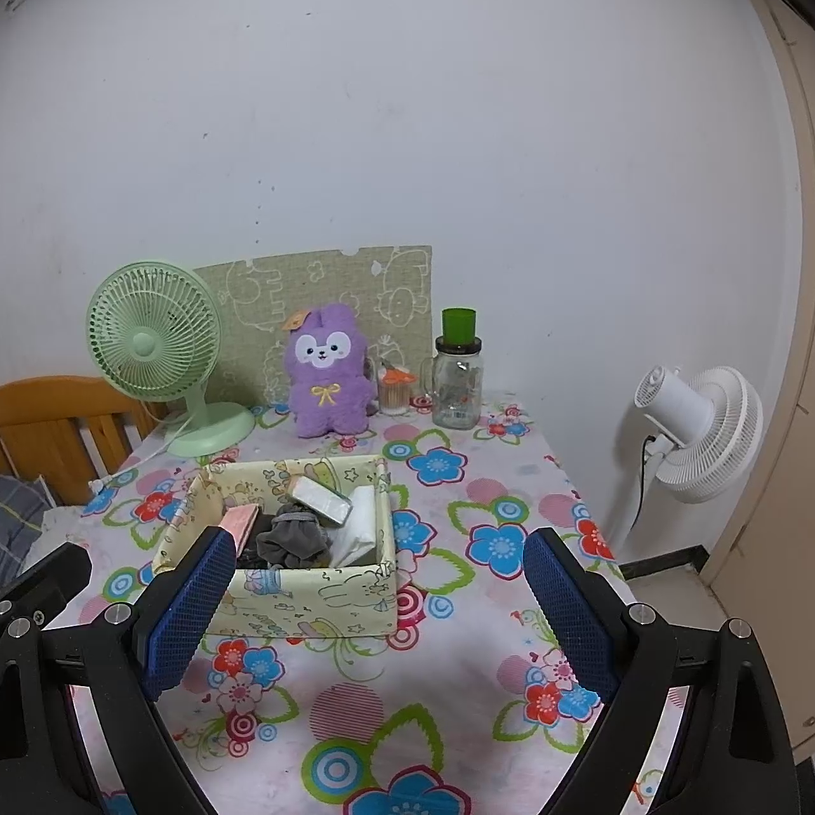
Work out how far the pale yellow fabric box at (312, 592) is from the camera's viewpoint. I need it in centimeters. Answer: 26.6 centimeters
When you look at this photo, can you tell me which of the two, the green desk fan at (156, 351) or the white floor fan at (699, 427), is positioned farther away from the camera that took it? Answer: the white floor fan
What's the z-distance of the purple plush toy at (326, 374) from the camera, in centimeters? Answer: 60.9 centimeters
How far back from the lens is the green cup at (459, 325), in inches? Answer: 22.0 inches
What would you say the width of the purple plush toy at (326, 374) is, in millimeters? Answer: 122 millimeters
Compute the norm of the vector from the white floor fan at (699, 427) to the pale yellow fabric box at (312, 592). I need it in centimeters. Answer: 72.1 centimeters
